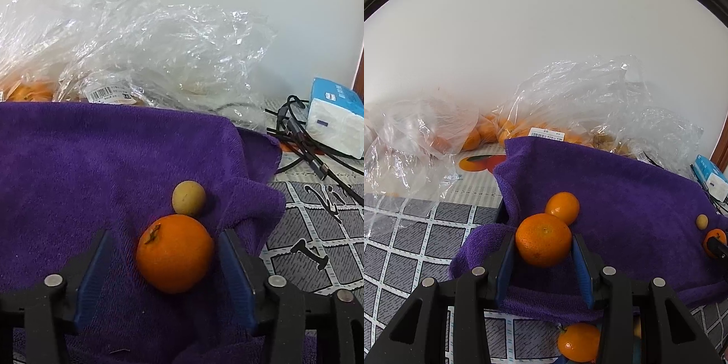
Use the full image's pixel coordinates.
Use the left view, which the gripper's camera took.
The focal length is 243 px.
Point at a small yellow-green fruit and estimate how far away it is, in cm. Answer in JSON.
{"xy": [189, 197], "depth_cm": 15.9}
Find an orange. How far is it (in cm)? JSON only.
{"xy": [175, 252], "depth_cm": 10.8}
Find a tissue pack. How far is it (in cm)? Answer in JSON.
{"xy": [339, 123], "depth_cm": 23.7}
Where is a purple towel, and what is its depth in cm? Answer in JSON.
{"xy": [66, 179], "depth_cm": 19.2}
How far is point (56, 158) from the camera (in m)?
0.212
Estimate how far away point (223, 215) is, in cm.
14.0
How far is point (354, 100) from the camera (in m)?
0.250
